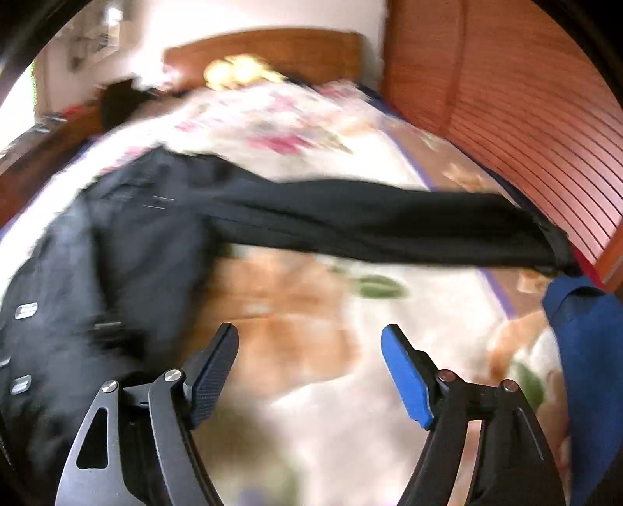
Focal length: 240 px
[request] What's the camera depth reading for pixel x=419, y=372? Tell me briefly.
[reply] Depth: 7.2 cm.
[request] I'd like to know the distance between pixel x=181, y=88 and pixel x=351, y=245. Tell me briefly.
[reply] That's roughly 179.0 cm.
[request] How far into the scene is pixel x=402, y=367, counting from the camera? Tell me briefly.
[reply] Around 8.4 cm.
